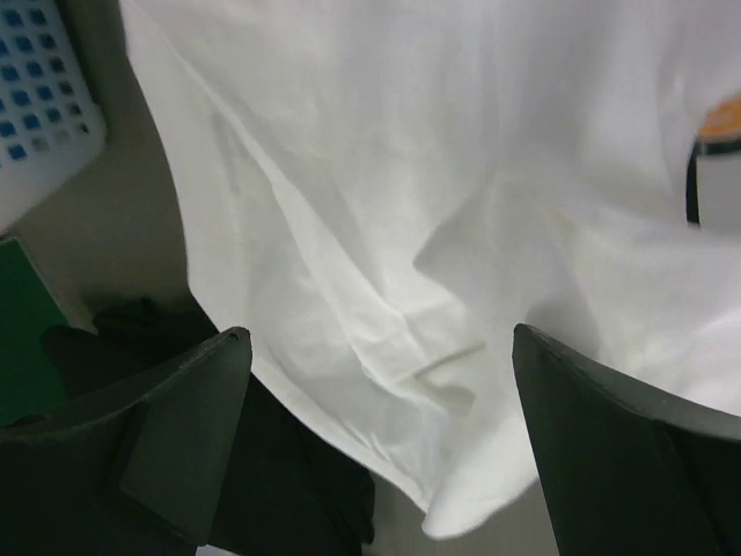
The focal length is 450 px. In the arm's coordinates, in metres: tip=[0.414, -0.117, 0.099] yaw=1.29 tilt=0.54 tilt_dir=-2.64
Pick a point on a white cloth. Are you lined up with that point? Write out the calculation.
White cloth: at (494, 145)
Spot straight below the gripper: (429, 270)
Offset right in the image ~ 0.020 m
Offset up in the image ~ 0.051 m
Image right, in the arm's axes = (cos(yaw), sin(yaw)) = (cos(1.29), sin(1.29)) = (0.277, 0.961)
Image up, in the arm's axes = (-sin(yaw), cos(yaw)) = (-0.961, 0.277)
Move = offset right * image right + offset up * image up = 0.020 * (0.277, 0.961) + 0.051 * (-0.961, 0.277) = (-0.043, 0.033) m
Target = tip + move = (0.414, -0.117) + (-0.043, 0.033) = (0.371, -0.084) m
Distance to move = sqrt((-0.043)**2 + 0.033**2) = 0.054 m
Lined up (within 0.02 m)? 0.054 >= 0.02, so no
